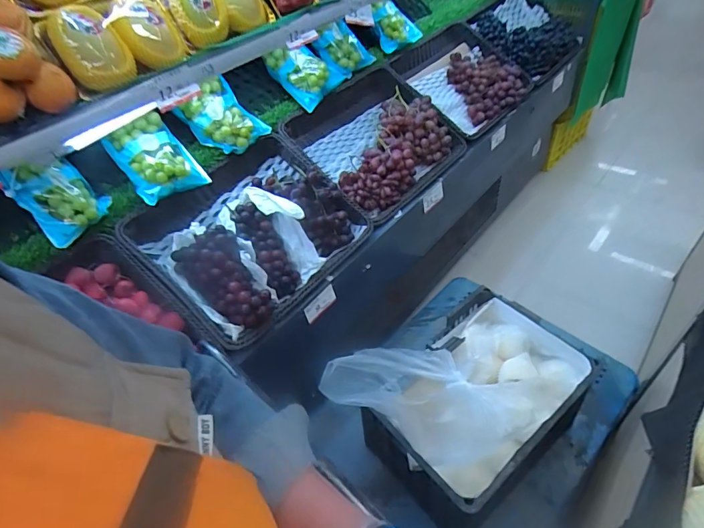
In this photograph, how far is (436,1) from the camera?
1.917 metres

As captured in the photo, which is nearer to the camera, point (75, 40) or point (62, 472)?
point (62, 472)

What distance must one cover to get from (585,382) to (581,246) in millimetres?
1218

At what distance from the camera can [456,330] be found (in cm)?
115.5

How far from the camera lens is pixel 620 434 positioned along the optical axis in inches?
46.54

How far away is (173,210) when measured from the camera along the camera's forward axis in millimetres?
1128

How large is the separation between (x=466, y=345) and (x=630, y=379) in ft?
1.849

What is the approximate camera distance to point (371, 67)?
1.459 metres

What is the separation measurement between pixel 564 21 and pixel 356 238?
161.7 centimetres

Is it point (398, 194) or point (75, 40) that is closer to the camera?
point (75, 40)

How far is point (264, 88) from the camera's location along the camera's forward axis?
4.420 ft

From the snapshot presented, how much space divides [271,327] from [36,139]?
0.560m

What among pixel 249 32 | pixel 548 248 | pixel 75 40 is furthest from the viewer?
pixel 548 248

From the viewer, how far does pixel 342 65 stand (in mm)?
1402

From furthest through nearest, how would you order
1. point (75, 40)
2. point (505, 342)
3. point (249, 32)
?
point (505, 342)
point (249, 32)
point (75, 40)

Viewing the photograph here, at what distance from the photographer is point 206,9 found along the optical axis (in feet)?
3.069

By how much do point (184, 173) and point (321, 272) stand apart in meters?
0.398

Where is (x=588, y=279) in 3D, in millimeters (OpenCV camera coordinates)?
(1003, 67, 1831)

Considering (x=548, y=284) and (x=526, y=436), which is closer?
(x=526, y=436)

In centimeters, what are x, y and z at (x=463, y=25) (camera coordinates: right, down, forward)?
(47.1, -100.7, 182.5)

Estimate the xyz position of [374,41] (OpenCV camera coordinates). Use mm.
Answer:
(80, -808, 1566)

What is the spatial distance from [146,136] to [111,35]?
23.2cm

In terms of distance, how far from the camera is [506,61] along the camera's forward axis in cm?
171.6
